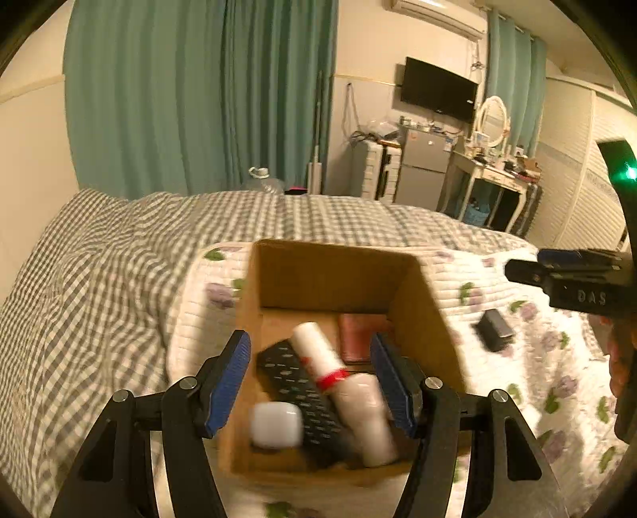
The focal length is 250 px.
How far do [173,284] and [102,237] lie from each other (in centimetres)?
33.2

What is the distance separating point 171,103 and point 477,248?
149.7 centimetres

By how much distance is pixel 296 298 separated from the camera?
0.310 metres

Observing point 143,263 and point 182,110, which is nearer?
point 143,263

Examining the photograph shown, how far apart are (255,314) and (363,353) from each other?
134 mm

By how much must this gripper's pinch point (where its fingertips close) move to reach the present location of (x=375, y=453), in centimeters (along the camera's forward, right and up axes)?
(4.5, 6.2, -13.1)

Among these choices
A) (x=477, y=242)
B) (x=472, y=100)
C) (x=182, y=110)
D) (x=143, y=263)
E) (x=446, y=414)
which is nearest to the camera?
(x=446, y=414)

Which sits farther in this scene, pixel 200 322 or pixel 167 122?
pixel 167 122

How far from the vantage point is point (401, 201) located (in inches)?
70.28

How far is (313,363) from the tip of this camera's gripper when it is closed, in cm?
12.7

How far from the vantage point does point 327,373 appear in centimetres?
23.3

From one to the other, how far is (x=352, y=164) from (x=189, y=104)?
1351mm

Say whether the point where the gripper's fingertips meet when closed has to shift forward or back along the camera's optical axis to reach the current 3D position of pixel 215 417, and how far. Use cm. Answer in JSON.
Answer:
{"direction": "back", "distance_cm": 6.5}

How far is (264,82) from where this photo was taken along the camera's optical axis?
1555 mm

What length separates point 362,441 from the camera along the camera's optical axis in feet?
0.616

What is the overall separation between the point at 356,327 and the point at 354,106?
6.527 ft

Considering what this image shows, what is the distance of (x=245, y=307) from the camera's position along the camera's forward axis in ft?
0.679

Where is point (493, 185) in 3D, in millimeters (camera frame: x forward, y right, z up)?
(1816, 1847, 870)

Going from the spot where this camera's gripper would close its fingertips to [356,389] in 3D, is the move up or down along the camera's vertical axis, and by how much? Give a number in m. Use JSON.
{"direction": "down", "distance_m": 0.078}

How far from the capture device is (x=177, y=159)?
3.799 ft

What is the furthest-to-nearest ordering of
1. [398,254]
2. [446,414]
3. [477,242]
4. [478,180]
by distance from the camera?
[478,180]
[477,242]
[398,254]
[446,414]

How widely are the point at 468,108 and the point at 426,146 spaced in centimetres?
72.6

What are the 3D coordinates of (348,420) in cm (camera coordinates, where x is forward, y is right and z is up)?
(20.2, 3.9, -14.1)

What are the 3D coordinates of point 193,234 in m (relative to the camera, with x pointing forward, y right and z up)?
(0.369, -0.189, 0.063)

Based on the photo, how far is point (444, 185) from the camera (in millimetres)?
1900

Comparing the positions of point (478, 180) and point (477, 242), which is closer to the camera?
point (477, 242)

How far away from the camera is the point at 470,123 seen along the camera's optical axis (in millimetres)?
1536
